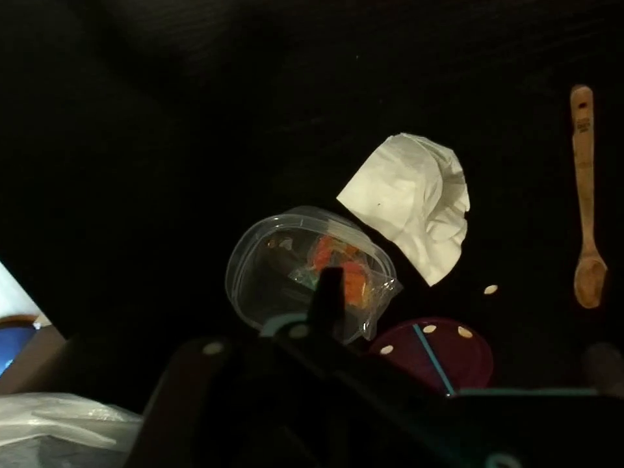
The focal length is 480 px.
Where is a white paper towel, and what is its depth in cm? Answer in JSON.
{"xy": [404, 194], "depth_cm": 53.9}
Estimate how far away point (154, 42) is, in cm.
45.3
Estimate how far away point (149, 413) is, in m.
0.089
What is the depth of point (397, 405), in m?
0.084
